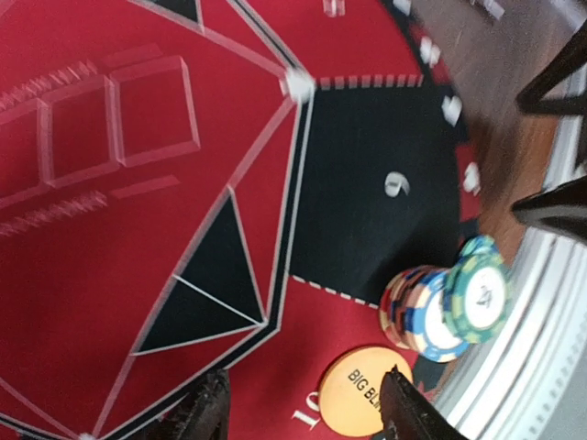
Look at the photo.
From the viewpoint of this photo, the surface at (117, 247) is 11 cm away.
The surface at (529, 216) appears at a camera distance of 13 cm.
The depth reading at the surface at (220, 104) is 13 cm.
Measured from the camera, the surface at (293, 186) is 13 cm away.
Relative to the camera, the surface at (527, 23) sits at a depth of 21 cm.
